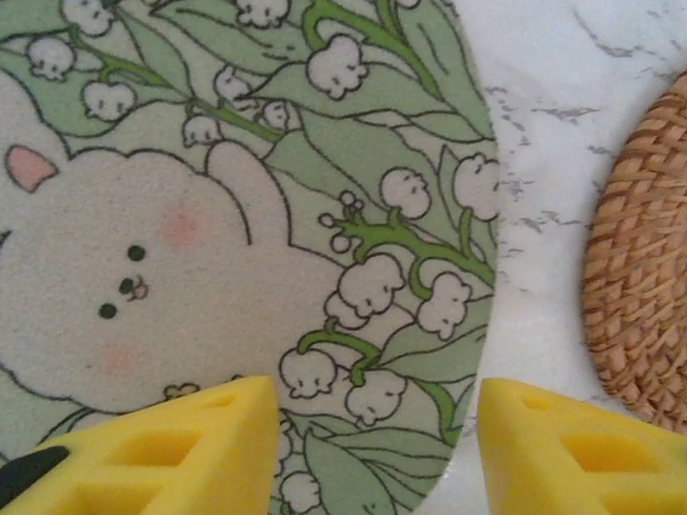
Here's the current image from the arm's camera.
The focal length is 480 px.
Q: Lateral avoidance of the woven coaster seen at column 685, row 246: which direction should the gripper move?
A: Left
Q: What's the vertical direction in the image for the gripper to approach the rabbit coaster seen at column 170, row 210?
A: Up
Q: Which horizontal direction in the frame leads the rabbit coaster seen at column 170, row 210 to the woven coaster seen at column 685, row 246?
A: Right
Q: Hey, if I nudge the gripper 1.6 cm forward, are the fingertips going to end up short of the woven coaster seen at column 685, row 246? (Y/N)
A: Y
